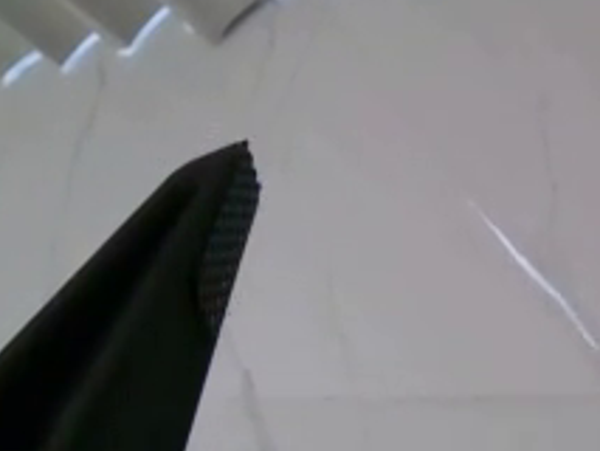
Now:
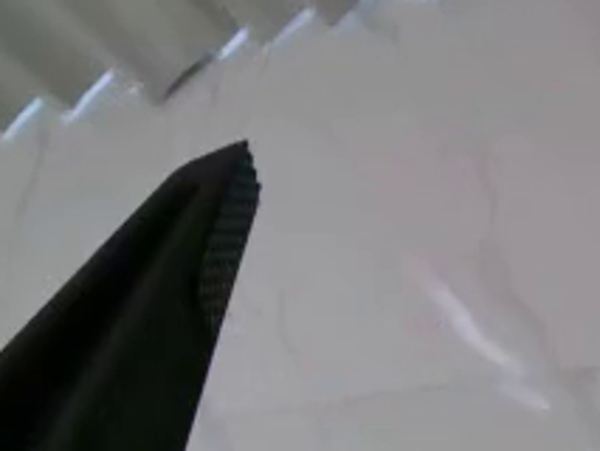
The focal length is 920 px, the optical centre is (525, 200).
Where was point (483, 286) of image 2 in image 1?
[539, 287]
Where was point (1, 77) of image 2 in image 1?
[54, 10]
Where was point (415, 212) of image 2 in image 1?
[471, 195]
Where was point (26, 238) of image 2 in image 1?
[82, 180]
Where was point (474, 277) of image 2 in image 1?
[530, 276]
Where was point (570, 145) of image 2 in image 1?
out of view
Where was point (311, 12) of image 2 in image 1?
out of view
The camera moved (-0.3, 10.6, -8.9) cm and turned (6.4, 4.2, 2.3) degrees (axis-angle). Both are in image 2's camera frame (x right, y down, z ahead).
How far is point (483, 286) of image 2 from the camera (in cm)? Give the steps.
Same point in image 1: (539, 287)
Lens distortion: small
With the camera's turn undone = (539, 287) rotated by (-6.4, -4.2, -2.3) degrees = (477, 393)
Parallax in y = 393 − 286 = 107 px
Pixels from centre = 393 − 200 = 193 px
Depth = (focal length × move down − pixels from centre × move ahead) ÷ parallax = (920 × 10.6 − 193 × (-8.9)) ÷ 107 = (9752 − (-1717.7)) ÷ 107 = 11469.7 ÷ 107 = 107.2 cm
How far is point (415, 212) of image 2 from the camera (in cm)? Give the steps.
Same point in image 1: (471, 195)
Lens distortion: small
With the camera's turn undone = (471, 195) rotated by (-6.4, -4.2, -2.3) degrees = (404, 302)
Parallax in y = 302 − 212 = 90 px
Pixels from centre = 302 − 200 = 102 px
Depth = (focal length × move down − pixels from centre × move ahead) ÷ parallax = (920 × 10.6 − 102 × (-8.9)) ÷ 90 = (9752 − (-907.8)) ÷ 90 = 10659.8 ÷ 90 = 118.4 cm
